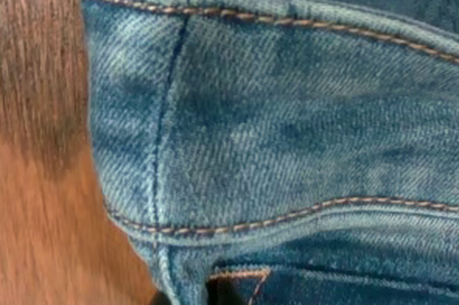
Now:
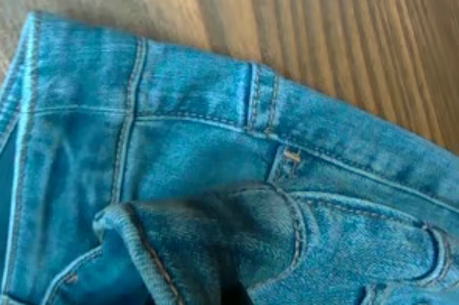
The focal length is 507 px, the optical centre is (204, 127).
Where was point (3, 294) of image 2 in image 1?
out of view
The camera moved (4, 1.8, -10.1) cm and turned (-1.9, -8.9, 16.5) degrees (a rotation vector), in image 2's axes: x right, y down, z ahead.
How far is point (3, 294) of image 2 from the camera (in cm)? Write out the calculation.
In image 1: out of view, so can't triangulate
Depth by eye ~ 18.6 cm
